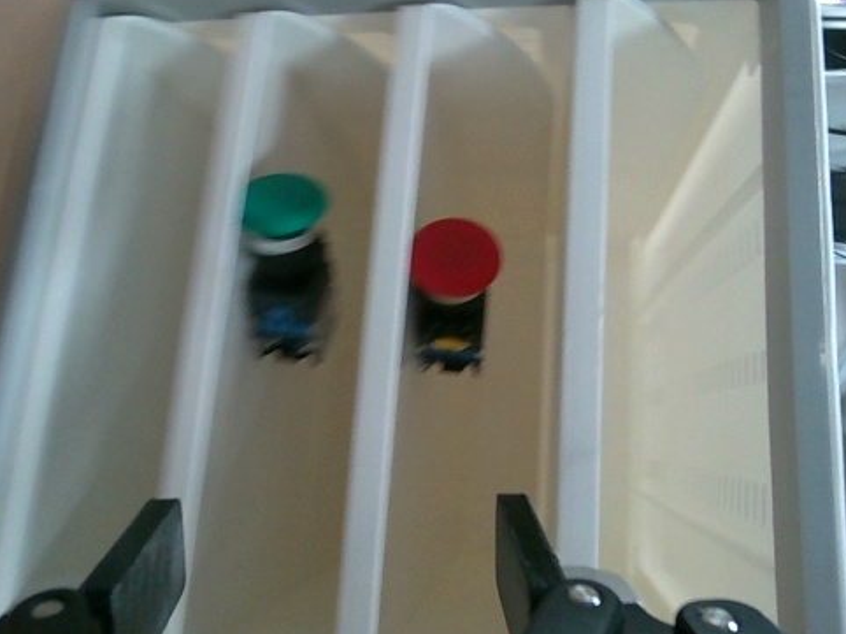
Explaining to a person looking back at the camera: is the red button near (451,264) on their right or left relative to the green-capped button near (285,209)?

left

With zero at the image's left edge, would a horizontal ruler reading at the green-capped button near (285,209) exceed one at the red button near (451,264)?

no

